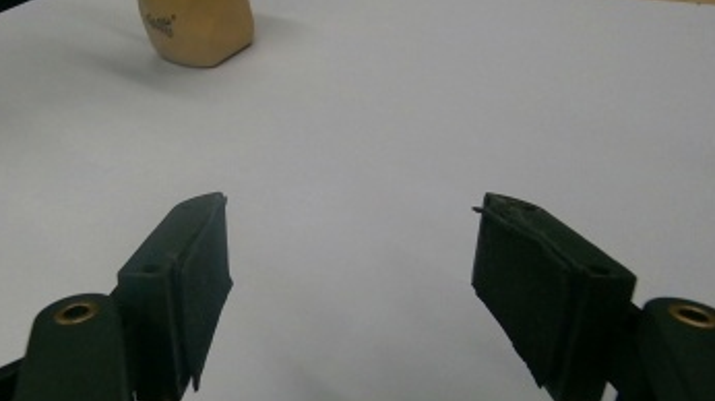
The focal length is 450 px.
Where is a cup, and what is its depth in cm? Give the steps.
Pixel: (191, 13)
Opposite edges: (141, 14), (251, 14)
Apparent size = 251 - 141 = 110 px
Real size ≈ 7.8 cm
Distance from the camera = focal length * real size / apparent size = 450 * 7.8 / 110 = 31.9 cm
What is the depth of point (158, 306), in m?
0.07
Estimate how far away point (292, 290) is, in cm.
17.9
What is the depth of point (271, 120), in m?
0.27
